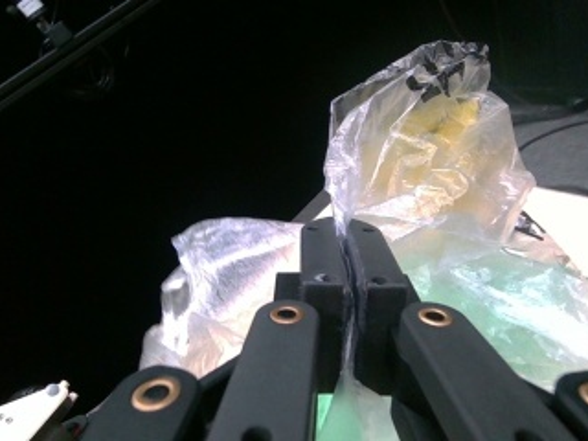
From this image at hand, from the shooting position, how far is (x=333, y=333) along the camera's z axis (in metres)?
0.079

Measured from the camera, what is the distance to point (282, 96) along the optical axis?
1161mm

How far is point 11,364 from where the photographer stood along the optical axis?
0.939 meters

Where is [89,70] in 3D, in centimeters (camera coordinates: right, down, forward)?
(-45.2, -33.1, 88.0)

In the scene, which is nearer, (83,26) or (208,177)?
(83,26)

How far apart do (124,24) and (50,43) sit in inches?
6.09

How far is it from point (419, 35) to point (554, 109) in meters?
0.629

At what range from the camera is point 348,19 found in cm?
121.1

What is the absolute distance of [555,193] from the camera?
17.66 inches

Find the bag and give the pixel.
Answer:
[421, 157]

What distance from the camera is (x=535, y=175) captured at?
53.57 inches

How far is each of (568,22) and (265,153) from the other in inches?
43.67

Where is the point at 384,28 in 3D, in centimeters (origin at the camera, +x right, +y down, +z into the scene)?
(29.9, -63.1, 130.4)

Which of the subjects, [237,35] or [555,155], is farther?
[555,155]

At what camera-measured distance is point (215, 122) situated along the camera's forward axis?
1068 millimetres

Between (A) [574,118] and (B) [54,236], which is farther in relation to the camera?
(A) [574,118]

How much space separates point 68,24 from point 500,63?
4.650 feet

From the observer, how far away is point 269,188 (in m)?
1.212
